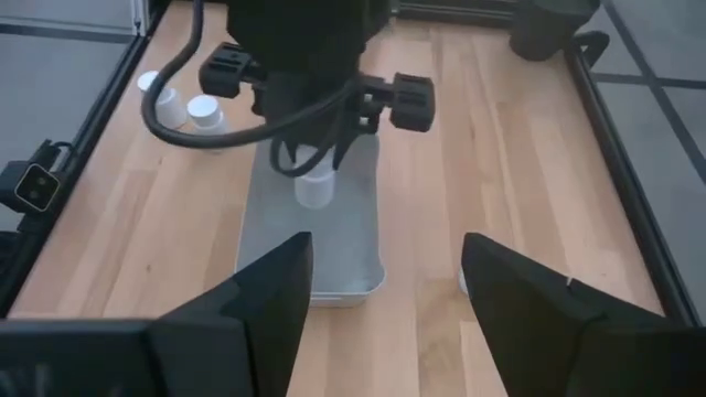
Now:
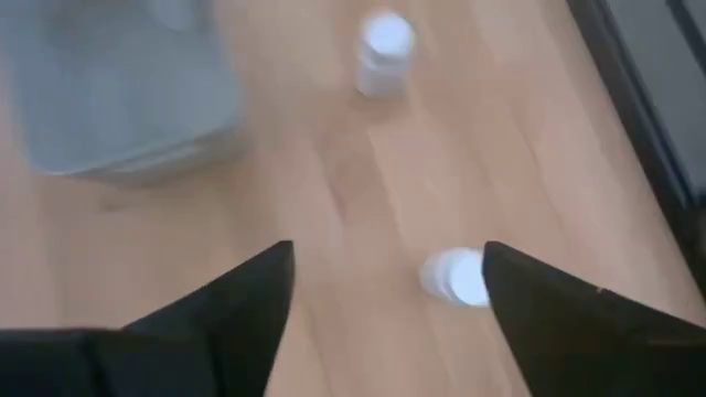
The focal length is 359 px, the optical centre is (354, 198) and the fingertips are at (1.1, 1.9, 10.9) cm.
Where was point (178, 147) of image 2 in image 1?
[329, 296]
